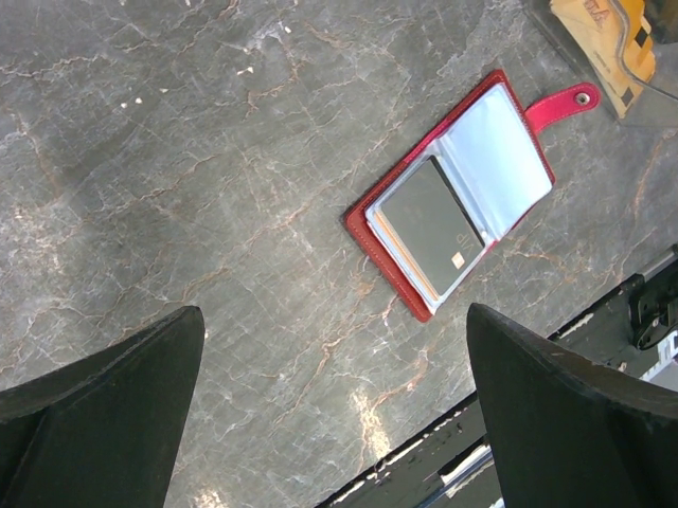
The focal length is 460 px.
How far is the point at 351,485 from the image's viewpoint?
1.116 feet

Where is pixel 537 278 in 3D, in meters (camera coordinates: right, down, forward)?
(0.167, 0.021, 0.384)

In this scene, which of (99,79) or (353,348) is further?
(353,348)

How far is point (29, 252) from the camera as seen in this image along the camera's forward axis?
0.220 meters

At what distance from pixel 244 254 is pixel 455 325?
17.6 centimetres

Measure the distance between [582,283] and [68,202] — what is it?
40.2 cm

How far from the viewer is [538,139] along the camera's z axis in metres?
0.353

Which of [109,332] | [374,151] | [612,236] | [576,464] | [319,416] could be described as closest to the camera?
[576,464]

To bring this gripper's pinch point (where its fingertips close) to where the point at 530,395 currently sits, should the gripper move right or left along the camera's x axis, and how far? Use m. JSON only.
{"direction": "right", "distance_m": 0.044}

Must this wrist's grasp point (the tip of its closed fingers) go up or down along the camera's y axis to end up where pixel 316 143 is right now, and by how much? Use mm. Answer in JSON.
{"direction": "up", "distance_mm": 85}

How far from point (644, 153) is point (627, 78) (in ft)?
0.260

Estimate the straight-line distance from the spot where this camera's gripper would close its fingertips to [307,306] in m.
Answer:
0.145

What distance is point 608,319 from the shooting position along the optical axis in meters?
0.440

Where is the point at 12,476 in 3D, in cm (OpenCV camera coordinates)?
(-4.4, 3.0, 6.2)

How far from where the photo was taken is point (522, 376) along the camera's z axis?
0.337 feet

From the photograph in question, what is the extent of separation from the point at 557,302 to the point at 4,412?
41.3 cm

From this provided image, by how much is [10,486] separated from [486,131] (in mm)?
316

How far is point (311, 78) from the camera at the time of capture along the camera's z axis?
26.4 centimetres

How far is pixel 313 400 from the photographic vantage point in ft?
1.013

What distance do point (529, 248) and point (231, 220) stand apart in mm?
243

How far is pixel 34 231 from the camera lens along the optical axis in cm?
21.9

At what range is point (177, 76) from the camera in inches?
9.19

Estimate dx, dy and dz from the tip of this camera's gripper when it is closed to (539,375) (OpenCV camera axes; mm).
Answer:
(44, 6, -55)

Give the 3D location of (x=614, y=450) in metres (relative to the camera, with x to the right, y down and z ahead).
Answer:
(0.042, 0.030, 0.069)

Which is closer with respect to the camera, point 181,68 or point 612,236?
point 181,68

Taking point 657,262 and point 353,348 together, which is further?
point 657,262

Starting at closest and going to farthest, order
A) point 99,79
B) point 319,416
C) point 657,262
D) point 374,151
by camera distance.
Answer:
point 99,79 → point 374,151 → point 319,416 → point 657,262
